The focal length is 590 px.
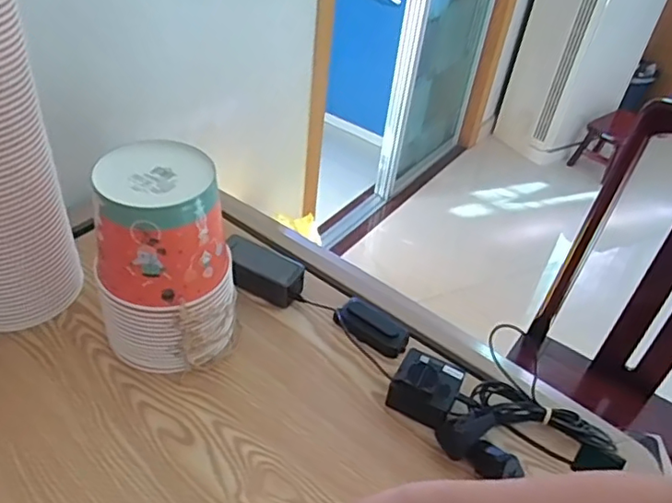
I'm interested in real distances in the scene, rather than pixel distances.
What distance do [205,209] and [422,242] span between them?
1689mm

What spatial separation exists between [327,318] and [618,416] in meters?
0.82

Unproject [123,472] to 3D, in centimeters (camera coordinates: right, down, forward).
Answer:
(-23.4, 24.2, 64.5)

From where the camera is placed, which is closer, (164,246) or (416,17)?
(164,246)

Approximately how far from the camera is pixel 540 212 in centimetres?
252.0

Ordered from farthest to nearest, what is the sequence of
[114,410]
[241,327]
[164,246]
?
[241,327] > [114,410] > [164,246]

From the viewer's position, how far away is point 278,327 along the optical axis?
0.83m

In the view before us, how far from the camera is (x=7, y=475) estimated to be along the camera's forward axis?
626 millimetres

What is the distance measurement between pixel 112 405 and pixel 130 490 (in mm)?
112

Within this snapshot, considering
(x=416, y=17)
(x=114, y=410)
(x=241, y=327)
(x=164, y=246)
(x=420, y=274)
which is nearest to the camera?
(x=164, y=246)

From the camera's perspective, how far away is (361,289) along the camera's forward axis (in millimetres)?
902

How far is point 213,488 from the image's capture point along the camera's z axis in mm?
640

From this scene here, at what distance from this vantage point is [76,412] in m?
0.69

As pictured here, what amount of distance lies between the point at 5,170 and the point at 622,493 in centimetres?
68.1

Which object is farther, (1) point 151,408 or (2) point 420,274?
(2) point 420,274

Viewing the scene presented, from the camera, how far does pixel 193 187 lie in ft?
2.11

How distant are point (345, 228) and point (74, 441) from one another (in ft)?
5.66

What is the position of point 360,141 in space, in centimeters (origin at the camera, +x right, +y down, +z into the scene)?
(11.1, -49.3, 263.4)

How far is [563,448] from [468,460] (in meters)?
0.13

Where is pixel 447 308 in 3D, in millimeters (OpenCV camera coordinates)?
(374, 190, 1972)

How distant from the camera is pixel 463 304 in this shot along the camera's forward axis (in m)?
1.99

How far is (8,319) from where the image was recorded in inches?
29.58
